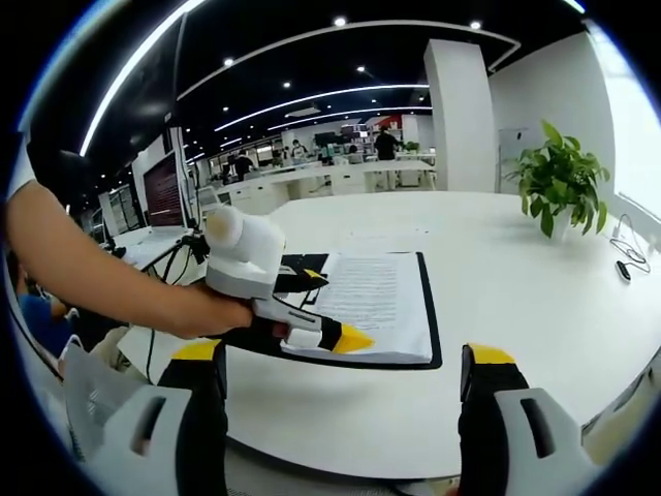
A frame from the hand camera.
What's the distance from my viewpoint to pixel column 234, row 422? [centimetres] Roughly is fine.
19 cm

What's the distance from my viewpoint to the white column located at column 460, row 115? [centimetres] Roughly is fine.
200 cm

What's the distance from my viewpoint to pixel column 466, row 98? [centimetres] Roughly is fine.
186 cm

